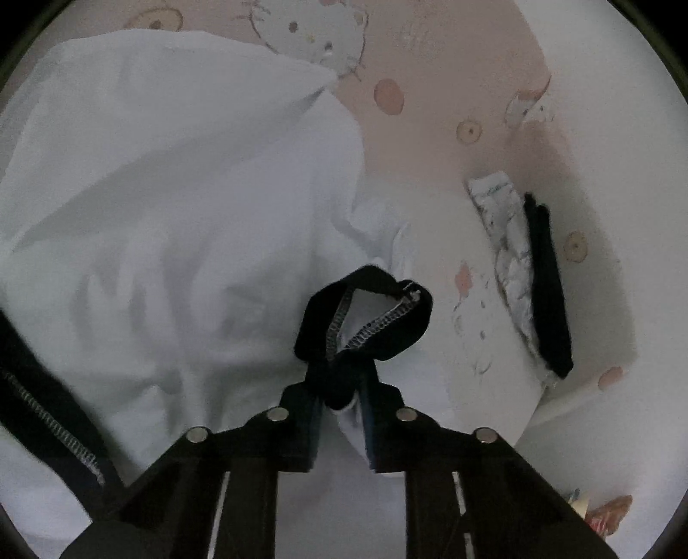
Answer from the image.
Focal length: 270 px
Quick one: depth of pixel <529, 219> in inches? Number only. 13.8
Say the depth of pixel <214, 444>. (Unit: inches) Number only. 2.4
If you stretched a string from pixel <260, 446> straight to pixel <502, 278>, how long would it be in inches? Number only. 14.9
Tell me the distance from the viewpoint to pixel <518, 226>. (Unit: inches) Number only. 13.9
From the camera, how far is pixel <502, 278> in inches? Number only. 13.1
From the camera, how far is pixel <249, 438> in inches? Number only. 2.6
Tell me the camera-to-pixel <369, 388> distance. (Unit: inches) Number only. 3.7
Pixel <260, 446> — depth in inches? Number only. 2.5
